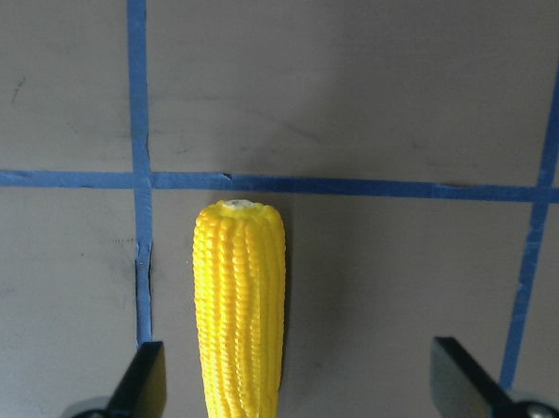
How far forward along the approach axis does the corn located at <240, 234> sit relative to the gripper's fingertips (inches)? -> 2.7 in
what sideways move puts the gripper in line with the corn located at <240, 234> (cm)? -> left by 2.3 cm
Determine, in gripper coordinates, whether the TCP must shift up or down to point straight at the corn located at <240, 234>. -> up
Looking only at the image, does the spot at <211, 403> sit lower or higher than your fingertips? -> lower
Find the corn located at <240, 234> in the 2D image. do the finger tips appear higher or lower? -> lower
